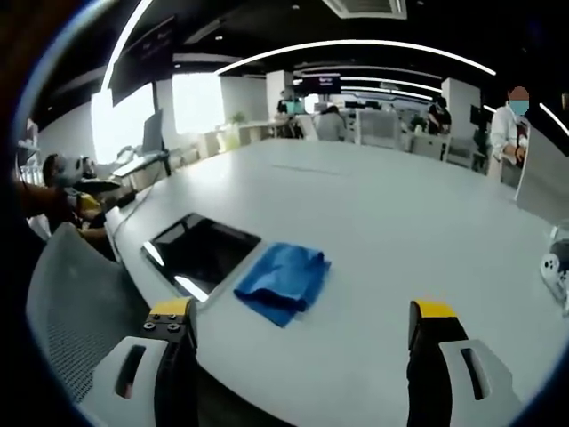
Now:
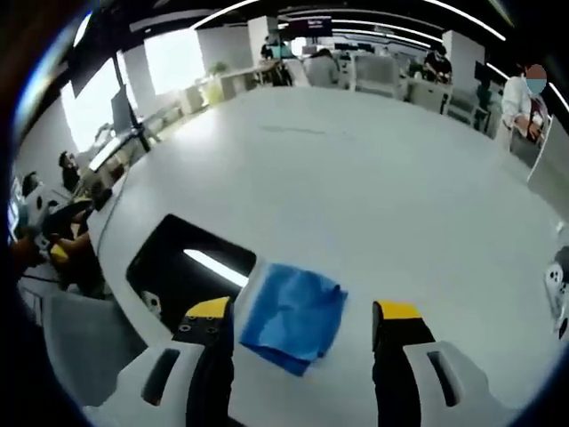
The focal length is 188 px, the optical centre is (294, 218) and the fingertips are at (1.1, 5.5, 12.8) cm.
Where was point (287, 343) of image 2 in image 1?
[276, 285]
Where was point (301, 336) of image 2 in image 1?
[289, 284]
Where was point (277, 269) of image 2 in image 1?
[275, 245]
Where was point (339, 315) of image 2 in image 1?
[322, 277]
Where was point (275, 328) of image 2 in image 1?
[267, 278]
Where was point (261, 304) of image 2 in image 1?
[259, 265]
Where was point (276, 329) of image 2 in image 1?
[268, 279]
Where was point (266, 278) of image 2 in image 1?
[265, 251]
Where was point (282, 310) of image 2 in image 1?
[276, 269]
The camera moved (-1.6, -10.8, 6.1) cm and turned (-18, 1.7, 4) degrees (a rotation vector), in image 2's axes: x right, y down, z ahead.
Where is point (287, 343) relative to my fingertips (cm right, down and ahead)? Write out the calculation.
In image 1: (276, 285)
Lens distortion: too large to triangulate
Depth by eye ≈ 15.2 cm
Right of the camera ≈ -0.7 cm
Down from the camera ≈ 12.1 cm
From the fingertips = (right, down, depth) − fingertips = (-0.7, 12.1, 15.2) − (1.1, 5.5, 12.8) = (-1.8, 6.6, 2.4) cm
Between the fingers? no
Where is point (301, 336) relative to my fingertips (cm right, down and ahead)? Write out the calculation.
In image 1: (289, 284)
Lens distortion: too large to triangulate
Depth by eye ≈ 15.9 cm
Right of the camera ≈ 0.7 cm
Down from the camera ≈ 11.7 cm
From the fingertips = (right, down, depth) − fingertips = (0.7, 11.7, 15.9) − (1.1, 5.5, 12.8) = (-0.4, 6.2, 3.1) cm
Between the fingers? no
